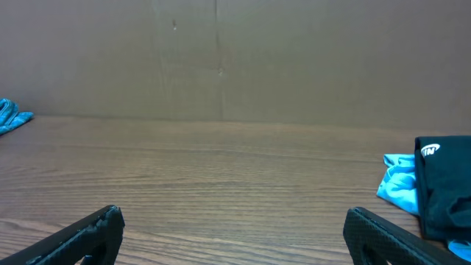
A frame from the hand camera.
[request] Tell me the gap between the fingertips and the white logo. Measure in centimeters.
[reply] The fingertips are 38.9 centimetres from the white logo.
